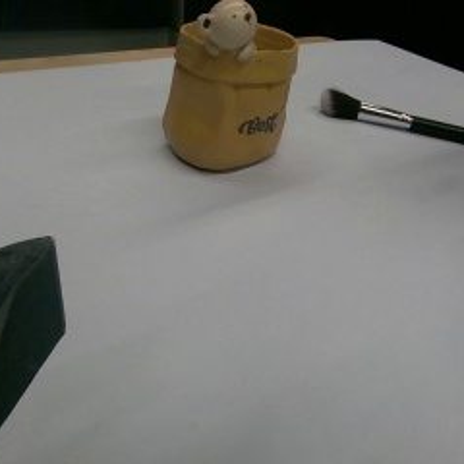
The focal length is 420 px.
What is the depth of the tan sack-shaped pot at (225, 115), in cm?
26.7
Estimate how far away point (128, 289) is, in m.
0.19
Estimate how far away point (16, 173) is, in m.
0.25
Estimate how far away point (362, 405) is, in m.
0.16
